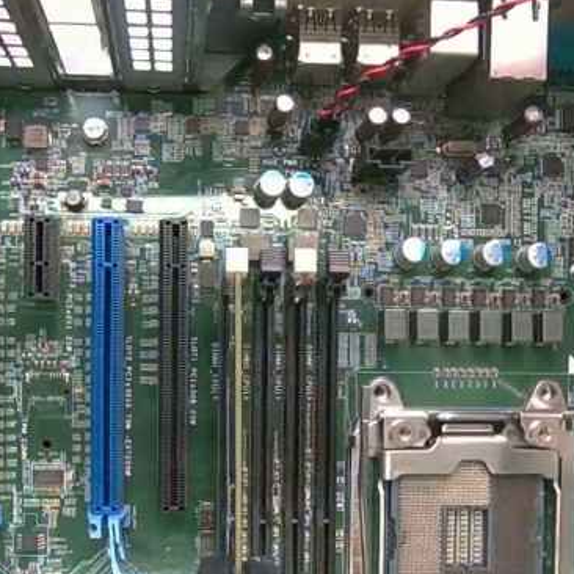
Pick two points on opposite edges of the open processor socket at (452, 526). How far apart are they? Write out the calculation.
Physical span ≈ 6.7 cm
Edges: (378, 526), (573, 526)
Span in the image = 573 − 378 = 195 px
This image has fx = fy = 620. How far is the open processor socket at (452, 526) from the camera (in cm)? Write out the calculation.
Distance from the camera = focal length × physical span ÷ span in the image = 620 × 6.7 ÷ 195 = 21.3 cm
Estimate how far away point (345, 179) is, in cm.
20.1
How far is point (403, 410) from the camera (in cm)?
20.0
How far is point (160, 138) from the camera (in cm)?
19.8
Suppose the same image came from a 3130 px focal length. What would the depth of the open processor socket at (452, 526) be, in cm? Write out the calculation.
Distance from the camera = focal length × physical span ÷ span in the image = 3130 × 6.7 ÷ 195 = 107.5 cm
